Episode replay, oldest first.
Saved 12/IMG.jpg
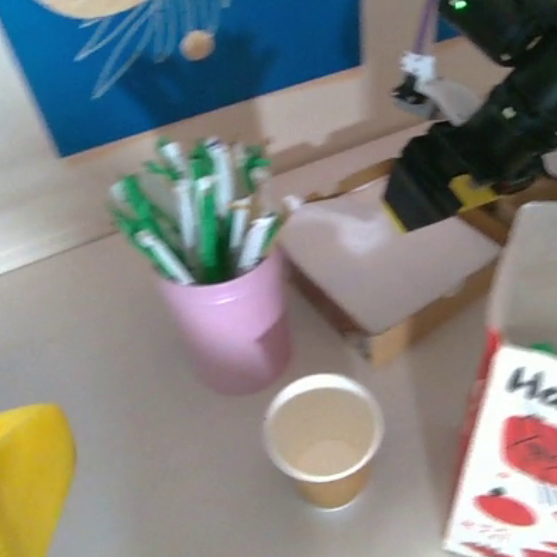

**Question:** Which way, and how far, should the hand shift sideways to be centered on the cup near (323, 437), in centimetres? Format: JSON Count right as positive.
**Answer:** {"right_cm": -1.9}

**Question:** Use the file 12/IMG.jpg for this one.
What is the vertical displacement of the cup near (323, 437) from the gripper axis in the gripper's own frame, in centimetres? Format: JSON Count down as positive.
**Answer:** {"down_cm": 31.7}

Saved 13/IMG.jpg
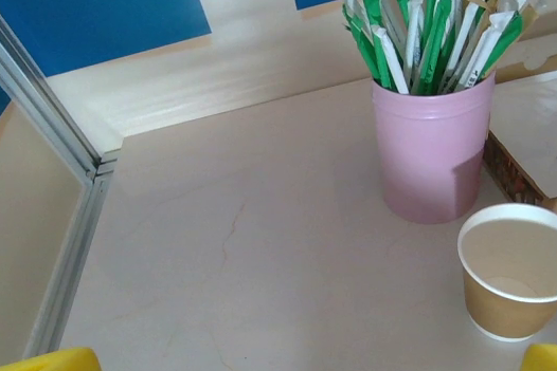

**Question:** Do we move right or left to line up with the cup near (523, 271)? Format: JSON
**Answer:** {"answer": "right"}

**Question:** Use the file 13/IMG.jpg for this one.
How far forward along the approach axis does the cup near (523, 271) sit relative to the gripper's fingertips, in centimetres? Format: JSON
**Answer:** {"answer_cm": 24.0}

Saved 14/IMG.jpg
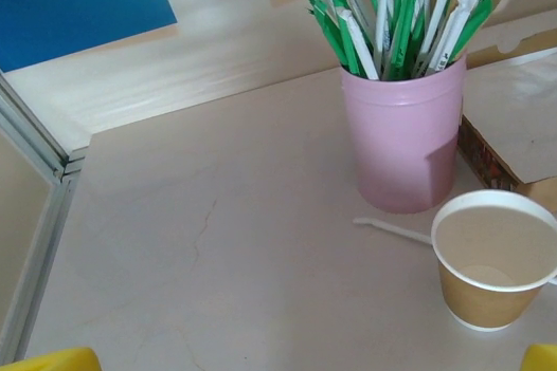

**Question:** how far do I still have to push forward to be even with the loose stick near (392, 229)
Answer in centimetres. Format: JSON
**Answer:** {"answer_cm": 30.4}

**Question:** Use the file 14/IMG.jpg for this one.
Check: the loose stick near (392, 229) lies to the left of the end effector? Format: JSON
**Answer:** {"answer": false}

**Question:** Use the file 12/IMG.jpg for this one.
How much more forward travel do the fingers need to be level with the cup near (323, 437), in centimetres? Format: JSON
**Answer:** {"answer_cm": 29.8}

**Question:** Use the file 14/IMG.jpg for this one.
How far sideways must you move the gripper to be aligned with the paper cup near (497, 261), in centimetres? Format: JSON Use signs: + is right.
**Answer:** {"right_cm": 16.8}

